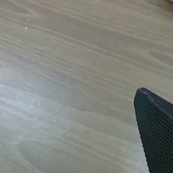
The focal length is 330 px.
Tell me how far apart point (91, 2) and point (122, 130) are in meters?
0.146

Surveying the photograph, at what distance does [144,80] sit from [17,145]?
0.146m

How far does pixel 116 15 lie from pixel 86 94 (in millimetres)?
96

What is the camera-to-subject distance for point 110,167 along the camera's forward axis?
32.3cm

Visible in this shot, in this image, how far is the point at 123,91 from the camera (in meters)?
0.341

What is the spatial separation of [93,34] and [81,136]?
0.111 m

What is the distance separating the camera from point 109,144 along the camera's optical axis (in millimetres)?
329

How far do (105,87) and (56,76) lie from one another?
5.4 centimetres

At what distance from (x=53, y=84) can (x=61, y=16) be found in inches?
3.19

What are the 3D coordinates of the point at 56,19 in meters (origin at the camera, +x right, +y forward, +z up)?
(-0.034, 0.369, 0.077)

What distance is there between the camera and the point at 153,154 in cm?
13.1

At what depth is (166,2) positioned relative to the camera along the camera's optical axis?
363 millimetres

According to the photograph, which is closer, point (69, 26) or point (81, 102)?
point (81, 102)

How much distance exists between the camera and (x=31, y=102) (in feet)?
1.135

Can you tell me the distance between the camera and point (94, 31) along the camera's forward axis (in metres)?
0.361

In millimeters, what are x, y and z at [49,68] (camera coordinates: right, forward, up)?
(-41, 354, 20)

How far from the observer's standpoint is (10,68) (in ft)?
1.174

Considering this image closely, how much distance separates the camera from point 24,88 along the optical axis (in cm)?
35.0

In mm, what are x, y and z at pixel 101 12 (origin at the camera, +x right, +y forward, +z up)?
(16, 366, 83)
